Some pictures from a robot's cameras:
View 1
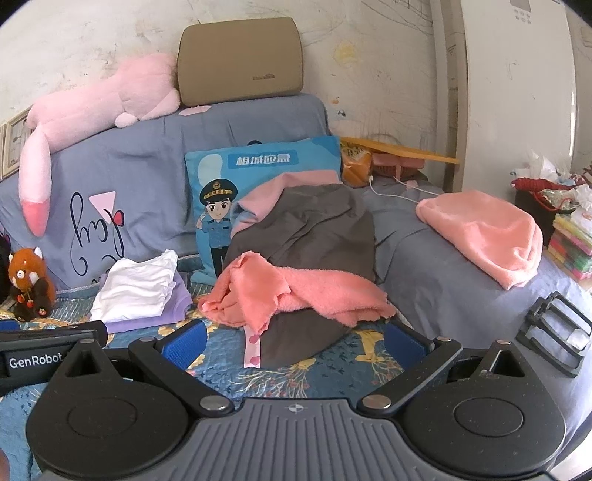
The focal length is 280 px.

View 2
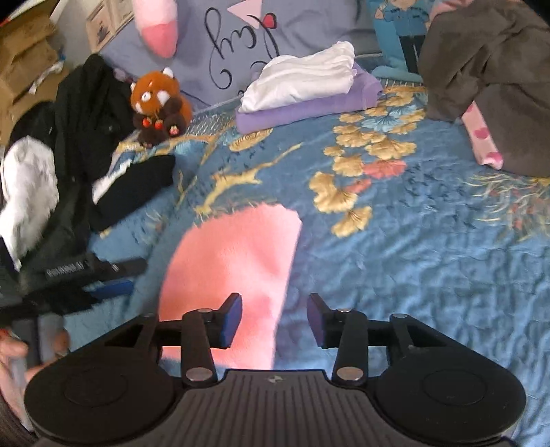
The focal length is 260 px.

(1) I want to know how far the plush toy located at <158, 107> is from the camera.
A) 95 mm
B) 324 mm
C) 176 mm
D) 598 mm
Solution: D
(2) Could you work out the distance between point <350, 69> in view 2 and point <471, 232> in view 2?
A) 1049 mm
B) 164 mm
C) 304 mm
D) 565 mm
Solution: C
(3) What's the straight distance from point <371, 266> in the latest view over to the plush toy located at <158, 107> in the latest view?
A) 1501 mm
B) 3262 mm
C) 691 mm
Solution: C
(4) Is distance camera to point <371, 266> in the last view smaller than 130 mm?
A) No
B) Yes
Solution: A
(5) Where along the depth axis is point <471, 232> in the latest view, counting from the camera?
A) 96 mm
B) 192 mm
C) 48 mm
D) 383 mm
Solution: B
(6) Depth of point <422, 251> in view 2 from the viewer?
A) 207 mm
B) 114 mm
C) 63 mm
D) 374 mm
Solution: A
